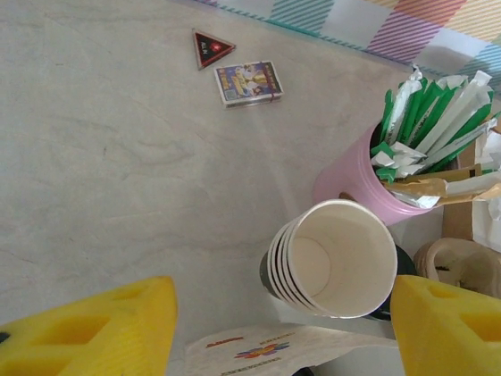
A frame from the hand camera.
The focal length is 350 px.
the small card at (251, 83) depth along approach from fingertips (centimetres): 42.2
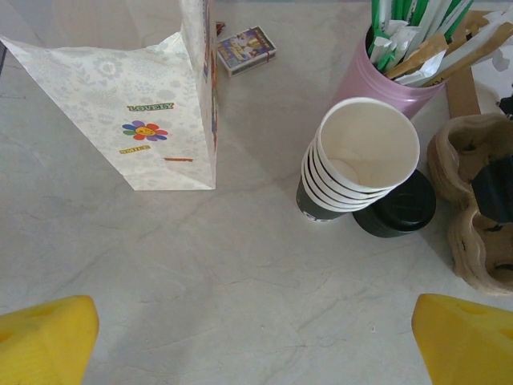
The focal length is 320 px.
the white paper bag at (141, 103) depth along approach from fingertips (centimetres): 18.1
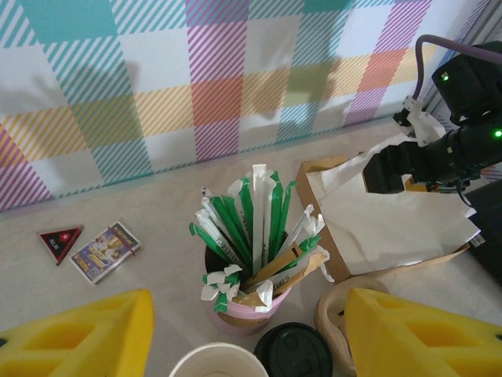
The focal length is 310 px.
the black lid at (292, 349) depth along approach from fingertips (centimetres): 17.2
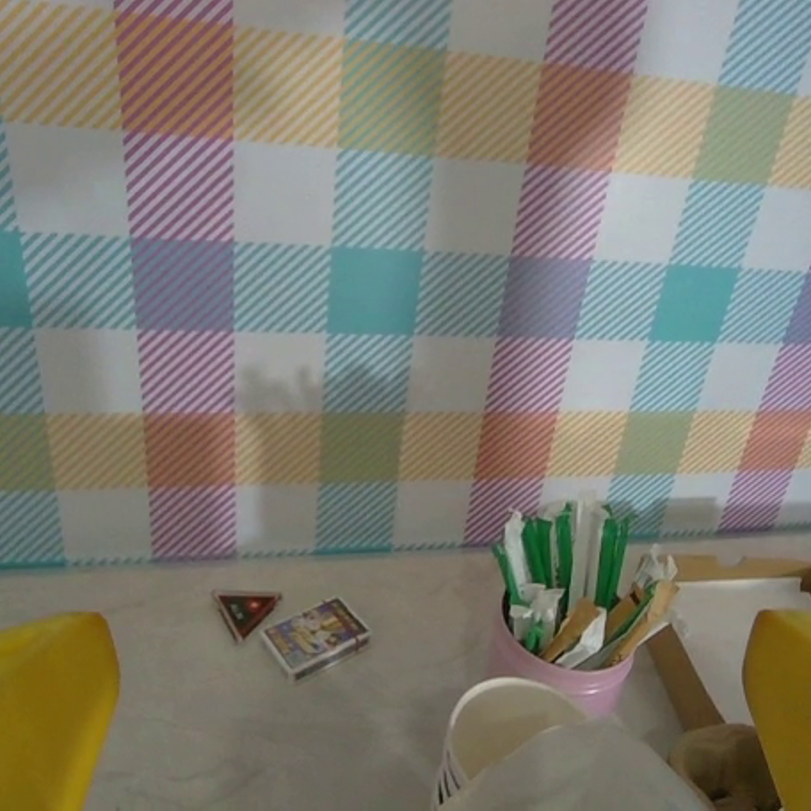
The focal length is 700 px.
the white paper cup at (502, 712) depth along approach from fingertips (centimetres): 23.0
